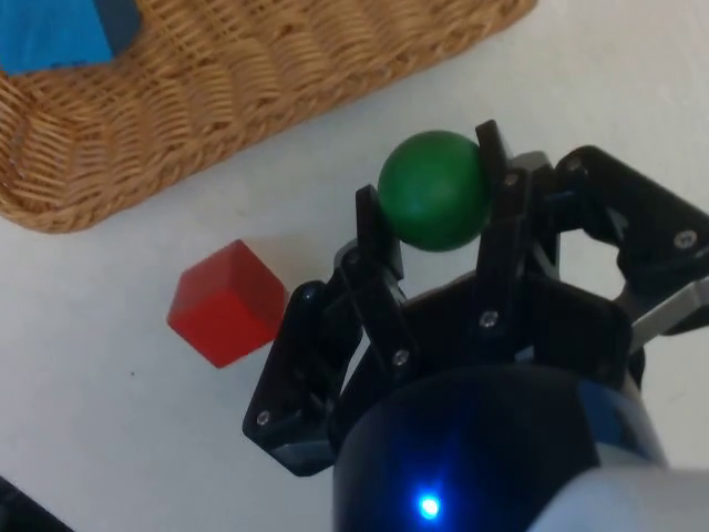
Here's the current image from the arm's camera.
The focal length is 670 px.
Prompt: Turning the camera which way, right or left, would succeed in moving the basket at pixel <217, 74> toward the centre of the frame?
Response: Left

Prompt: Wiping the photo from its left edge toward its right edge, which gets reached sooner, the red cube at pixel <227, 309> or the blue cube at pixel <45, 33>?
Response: The blue cube

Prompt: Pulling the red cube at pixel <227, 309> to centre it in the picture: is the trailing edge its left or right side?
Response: Left

